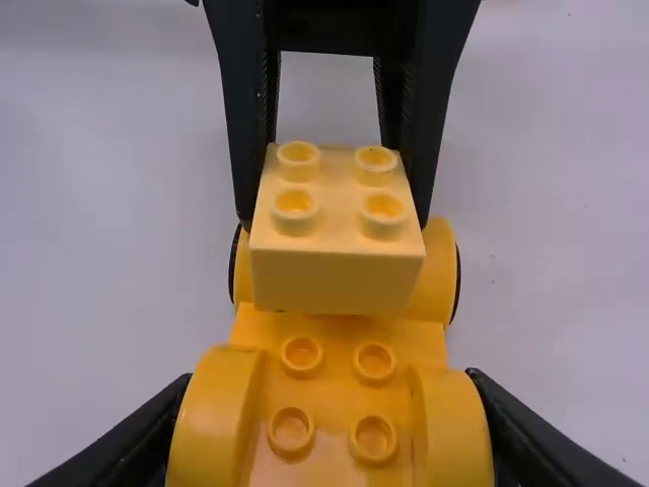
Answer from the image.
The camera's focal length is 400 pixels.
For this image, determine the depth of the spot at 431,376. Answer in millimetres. Its depth is about 80 mm.
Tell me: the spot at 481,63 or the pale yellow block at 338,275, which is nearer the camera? The pale yellow block at 338,275 is in front.
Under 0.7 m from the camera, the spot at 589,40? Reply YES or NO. YES
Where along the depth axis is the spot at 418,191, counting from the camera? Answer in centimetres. The depth is 9.3 cm.
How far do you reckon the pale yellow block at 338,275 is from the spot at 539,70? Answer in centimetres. 25.5 cm
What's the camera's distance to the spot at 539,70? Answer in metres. It's roughly 0.257 m from the lens.
